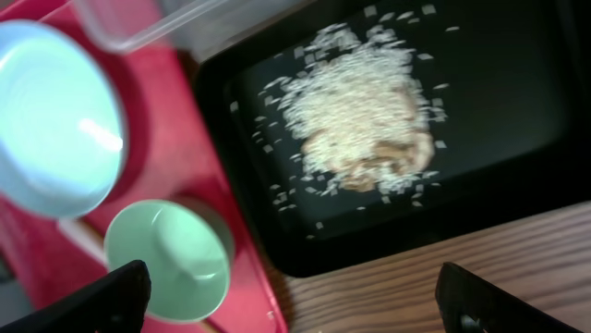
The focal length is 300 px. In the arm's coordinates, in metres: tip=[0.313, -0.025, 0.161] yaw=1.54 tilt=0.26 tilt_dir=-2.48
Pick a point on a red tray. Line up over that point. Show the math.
Red tray: pixel (173, 166)
Going straight down, the gripper lands at: (326, 163)
Gap right in the picture ≈ -0.148 m
Gap up in the picture ≈ -0.012 m
Picture right, in the arm's axes = (cos(yaw), sin(yaw)) = (cos(1.54), sin(1.54)) = (0.031, 1.000)
Picture up, in the arm's axes = (-sin(yaw), cos(yaw)) = (-1.000, 0.031)
Move = gap right × picture right + gap up × picture up = -0.148 × (0.031, 1.000) + (-0.012) × (-1.000, 0.031) = (0.007, -0.148) m
Goal = tip + move = (0.313, -0.025) + (0.007, -0.148) = (0.320, -0.173) m
Distance to move = √(0.007² + (-0.148)²) = 0.148 m
Lined up already (within 0.02 m)? 0.148 ≥ 0.02, so no
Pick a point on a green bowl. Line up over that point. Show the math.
Green bowl: pixel (169, 234)
Going straight down, the gripper lands at: (326, 163)
Gap right in the picture ≈ -0.158 m
Gap up in the picture ≈ -0.082 m
Picture right, in the arm's axes = (cos(yaw), sin(yaw)) = (cos(1.54), sin(1.54)) = (0.031, 1.000)
Picture up, in the arm's axes = (-sin(yaw), cos(yaw)) = (-1.000, 0.031)
Move = gap right × picture right + gap up × picture up = -0.158 × (0.031, 1.000) + (-0.082) × (-1.000, 0.031) = (0.077, -0.161) m
Goal = tip + move = (0.313, -0.025) + (0.077, -0.161) = (0.390, -0.186) m
Distance to move = √(0.077² + (-0.161)²) = 0.178 m
Lined up already (within 0.02 m)? 0.178 ≥ 0.02, so no
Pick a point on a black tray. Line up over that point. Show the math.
Black tray: pixel (513, 162)
Going straight down, the gripper lands at: (326, 163)
Gap right in the picture ≈ 0.144 m
Gap up in the picture ≈ 0.006 m
Picture right, in the arm's axes = (cos(yaw), sin(yaw)) = (cos(1.54), sin(1.54)) = (0.031, 1.000)
Picture up, in the arm's axes = (-sin(yaw), cos(yaw)) = (-1.000, 0.031)
Move = gap right × picture right + gap up × picture up = 0.144 × (0.031, 1.000) + 0.006 × (-1.000, 0.031) = (-0.002, 0.144) m
Goal = tip + move = (0.313, -0.025) + (-0.002, 0.144) = (0.311, 0.119) m
Distance to move = √((-0.002)² + 0.144²) = 0.144 m
Lined up already (within 0.02 m)? 0.144 ≥ 0.02, so no
